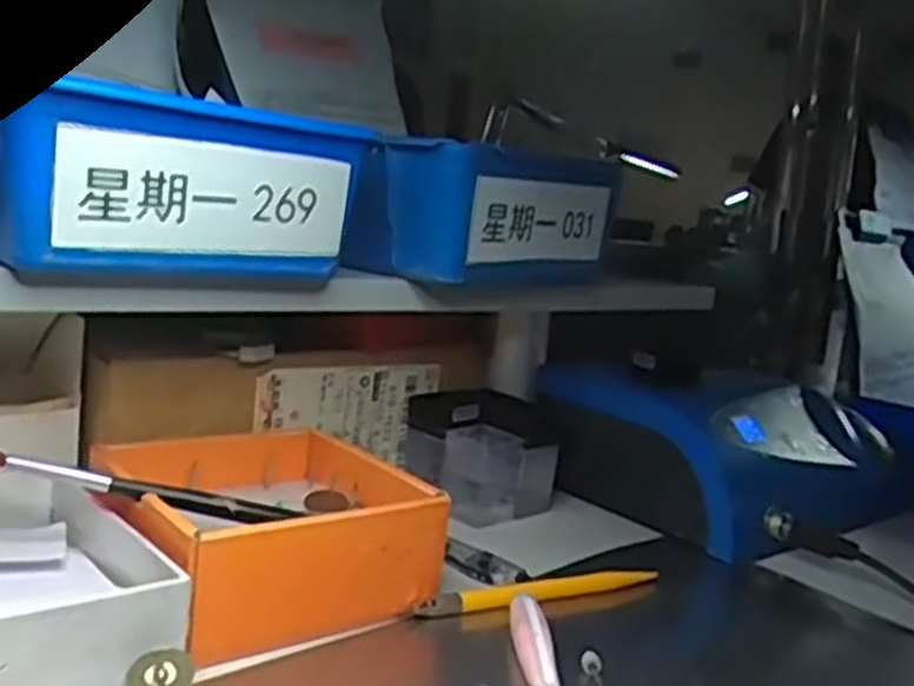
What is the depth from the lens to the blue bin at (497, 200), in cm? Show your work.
Edge pixels: (352, 198), (607, 237)
Actual size across the view ≈ 13.3 cm
Apparent size = √((607 − 352)² + (237 − 198)²) = 258 px
Focal length ≈ 910 px
Depth = focal length × actual size / apparent size = 910 × 13.3 / 258 = 46.9 cm
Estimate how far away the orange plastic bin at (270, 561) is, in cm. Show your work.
Edge pixels: (125, 521), (448, 496)
Actual size across the view ≈ 14.5 cm
Apparent size = √((448 − 125)² + (521 − 496)²) = 324 px
Depth = focal length × actual size / apparent size = 910 × 14.5 / 324 = 40.7 cm
